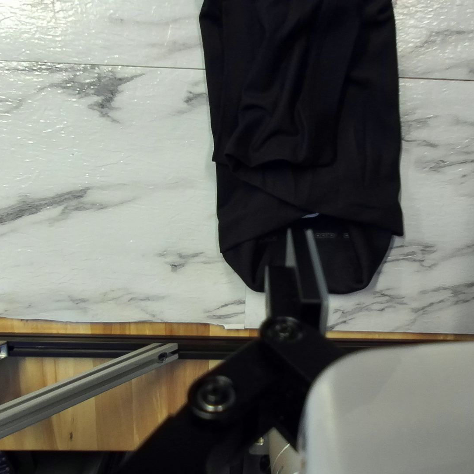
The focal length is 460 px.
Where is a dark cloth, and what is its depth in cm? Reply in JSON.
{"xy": [299, 53], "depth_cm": 41.4}
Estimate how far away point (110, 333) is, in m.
0.526
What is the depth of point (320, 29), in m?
0.413
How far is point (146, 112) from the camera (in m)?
0.462
